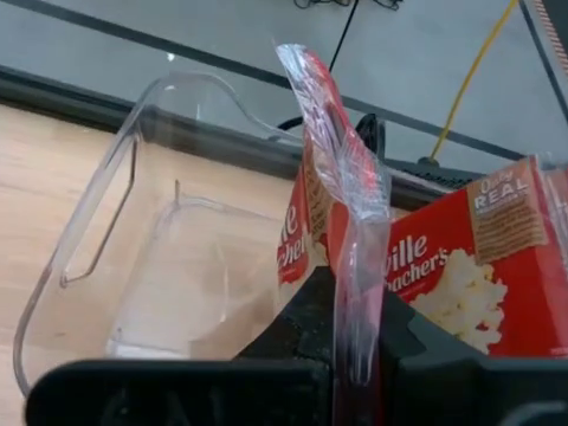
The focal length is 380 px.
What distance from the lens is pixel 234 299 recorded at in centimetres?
25.1

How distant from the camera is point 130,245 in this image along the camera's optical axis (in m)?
0.249

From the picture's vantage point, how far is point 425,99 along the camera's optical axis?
1.907 metres

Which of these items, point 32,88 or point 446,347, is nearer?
point 446,347

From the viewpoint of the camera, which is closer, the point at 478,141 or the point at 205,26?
the point at 205,26

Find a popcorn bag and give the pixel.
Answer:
(330, 141)

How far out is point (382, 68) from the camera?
1.923 metres

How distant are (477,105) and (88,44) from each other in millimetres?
1866

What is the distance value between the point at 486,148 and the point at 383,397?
2098mm

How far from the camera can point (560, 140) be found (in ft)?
6.966

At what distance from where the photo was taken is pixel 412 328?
68mm

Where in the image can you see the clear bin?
(139, 213)

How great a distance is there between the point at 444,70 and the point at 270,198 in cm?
216.5

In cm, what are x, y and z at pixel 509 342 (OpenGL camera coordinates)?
(7.3, -4.2, -12.1)

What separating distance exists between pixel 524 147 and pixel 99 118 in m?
2.222

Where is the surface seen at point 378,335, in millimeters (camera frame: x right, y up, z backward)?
(16, -21, -66)

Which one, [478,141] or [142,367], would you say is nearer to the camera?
[142,367]

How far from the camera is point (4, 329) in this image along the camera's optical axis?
207mm

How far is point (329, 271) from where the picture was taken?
98mm
